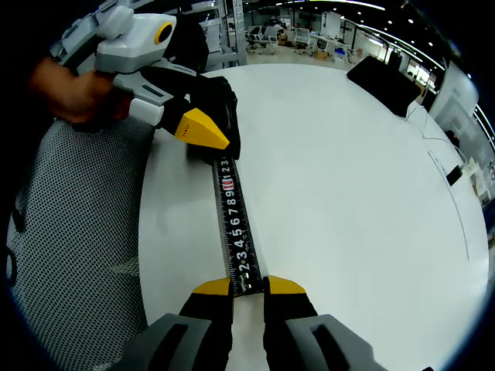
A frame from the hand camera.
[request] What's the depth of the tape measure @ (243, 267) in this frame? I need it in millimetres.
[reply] ~109 millimetres
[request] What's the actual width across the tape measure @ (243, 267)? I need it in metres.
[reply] ~0.023 metres
